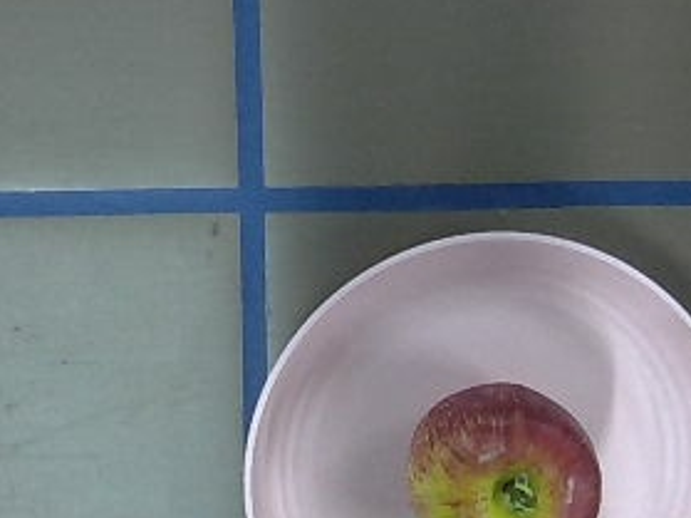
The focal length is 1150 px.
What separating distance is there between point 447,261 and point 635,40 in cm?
11.4

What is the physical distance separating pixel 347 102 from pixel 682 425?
0.618 feet

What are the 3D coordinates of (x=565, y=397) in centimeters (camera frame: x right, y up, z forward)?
(9.1, -5.7, 47.3)

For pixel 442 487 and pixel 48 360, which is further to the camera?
pixel 48 360

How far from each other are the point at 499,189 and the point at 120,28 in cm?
16.2

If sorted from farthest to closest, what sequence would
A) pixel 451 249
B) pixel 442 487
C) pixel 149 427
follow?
pixel 149 427 → pixel 451 249 → pixel 442 487

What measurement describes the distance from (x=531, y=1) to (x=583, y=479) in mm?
186

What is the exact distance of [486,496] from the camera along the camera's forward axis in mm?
405

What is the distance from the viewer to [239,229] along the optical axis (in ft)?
1.517

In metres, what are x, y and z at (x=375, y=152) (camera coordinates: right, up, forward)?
(0.012, 0.042, 0.460)

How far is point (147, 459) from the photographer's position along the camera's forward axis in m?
0.474

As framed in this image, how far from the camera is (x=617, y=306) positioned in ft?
1.505

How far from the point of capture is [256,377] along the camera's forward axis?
47.1cm

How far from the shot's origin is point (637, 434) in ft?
1.556

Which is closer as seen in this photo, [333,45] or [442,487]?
[442,487]

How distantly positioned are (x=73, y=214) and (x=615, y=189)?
21.8cm

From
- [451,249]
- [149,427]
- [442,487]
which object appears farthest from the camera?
[149,427]

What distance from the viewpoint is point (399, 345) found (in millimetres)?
467

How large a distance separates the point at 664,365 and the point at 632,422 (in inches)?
1.13

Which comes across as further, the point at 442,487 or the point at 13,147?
the point at 13,147

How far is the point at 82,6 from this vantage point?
449mm

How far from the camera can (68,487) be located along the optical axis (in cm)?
47.4

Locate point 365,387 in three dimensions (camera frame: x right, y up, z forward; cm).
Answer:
(0.8, -5.3, 46.9)
